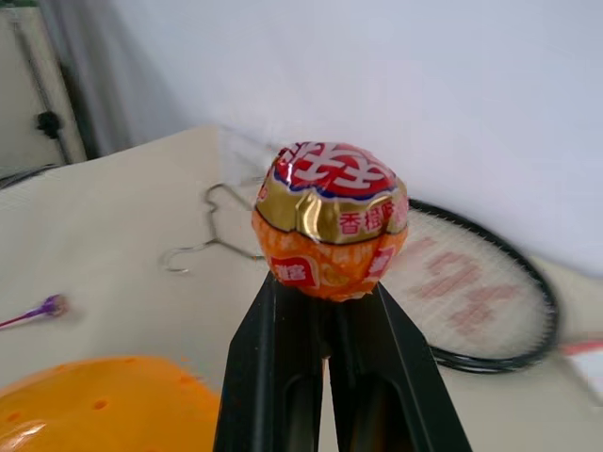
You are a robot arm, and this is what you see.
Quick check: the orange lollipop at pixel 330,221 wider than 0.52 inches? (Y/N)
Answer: Y
